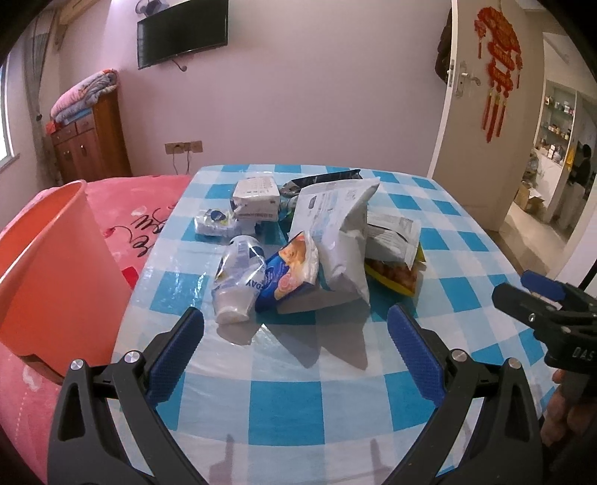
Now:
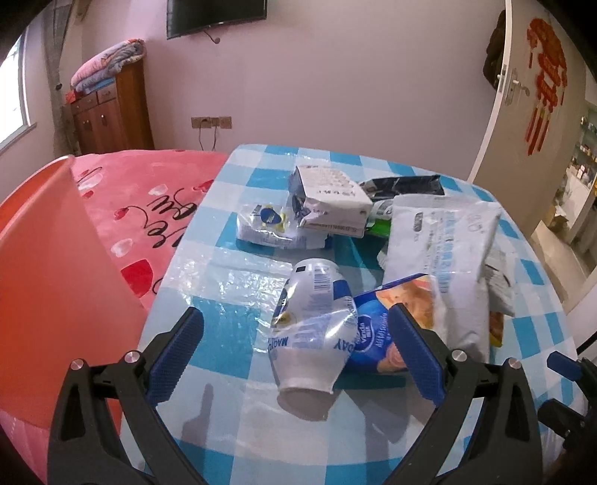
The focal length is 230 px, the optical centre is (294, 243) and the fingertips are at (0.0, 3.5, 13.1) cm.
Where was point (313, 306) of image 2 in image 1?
[238, 264]
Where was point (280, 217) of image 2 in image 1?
[225, 216]
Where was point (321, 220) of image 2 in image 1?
[244, 210]
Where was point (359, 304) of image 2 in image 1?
[268, 261]
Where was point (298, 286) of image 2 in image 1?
[229, 254]
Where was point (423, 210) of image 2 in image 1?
[318, 194]
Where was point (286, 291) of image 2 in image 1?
[223, 259]
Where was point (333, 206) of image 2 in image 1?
[250, 200]
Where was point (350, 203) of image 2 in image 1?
[263, 196]
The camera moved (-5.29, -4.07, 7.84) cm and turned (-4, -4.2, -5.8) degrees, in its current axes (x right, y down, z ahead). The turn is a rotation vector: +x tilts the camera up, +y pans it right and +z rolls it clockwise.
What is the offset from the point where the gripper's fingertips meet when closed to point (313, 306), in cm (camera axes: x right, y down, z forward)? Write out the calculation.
In image 1: (238, 264)
Lens distortion: small
Corrected for the turn = (238, 264) rotated by (4, 4.2, 5.8) degrees = (255, 243)
Shift in y = 243 − 306 = -63 px
Pixels from centre = 243 − 243 = 0 px
Depth = (focal length × move down − pixels from centre × move ahead) ÷ shift = (230 × (-4.07) − 0 × 7.84) ÷ (-63) = (-936.1 − 0) ÷ (-63) = -936.1 ÷ (-63) = 14.9 cm
Right of the camera = (x − centre x) × depth ÷ focal length = (313 − 294) × 14.9 ÷ 230 = 1.2 cm
Down from the camera = (y − centre y) × depth ÷ focal length = (306 − 243) × 14.9 ÷ 230 = 4.1 cm
From the fingertips = (right, down, depth) − fingertips = (1.2, 4.1, 14.9) − (0.0, 3.5, 13.1) = (1.2, 0.6, 1.8) cm
Between the fingers? no
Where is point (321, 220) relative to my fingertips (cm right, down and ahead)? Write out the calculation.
In image 1: (244, 210)
Lens distortion: small
Corrected for the turn = (244, 210) rotated by (4, 4.2, 5.8) degrees = (265, 190)
Shift in x = 265 − 321 = -56 px
Pixels from centre = 265 − 294 = -29 px
Depth = (focal length × move right − pixels from centre × move ahead) ÷ shift = (230 × (-5.29) − (-29) × 7.84) ÷ (-56) = (-1216.7 − (-227.36)) ÷ (-56) = -989.34 ÷ (-56) = 17.7 cm
Right of the camera = (x − centre x) × depth ÷ focal length = (321 − 294) × 17.7 ÷ 230 = 2.1 cm
Down from the camera = (y − centre y) × depth ÷ focal length = (220 − 243) × 17.7 ÷ 230 = -1.8 cm
From the fingertips = (right, down, depth) − fingertips = (2.1, -1.8, 17.7) − (0.0, 3.5, 13.1) = (2.1, -5.3, 4.6) cm
Between the fingers? no
